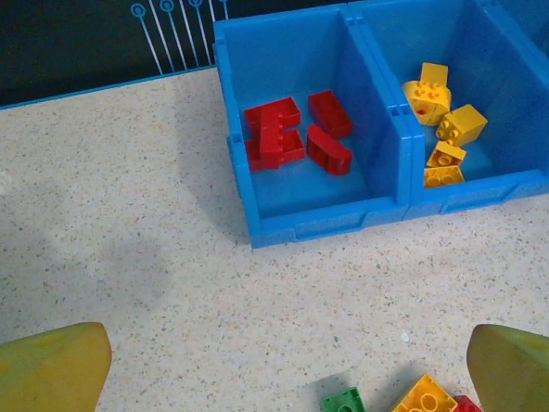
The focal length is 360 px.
Input: For this photo, is point (177, 37) or point (239, 288) closer to the camera?
Output: point (239, 288)
Input: the depth at point (17, 207), in millimeters?
Output: 420 mm
Input: Which sits closer to the camera, point (195, 355) or point (354, 64), in this frame?
Output: point (195, 355)
Input: depth of point (339, 248)
(in millimeters)
Output: 376 mm
Input: In this picture, how far from the camera is point (437, 243), in millimeters?
Output: 373 mm
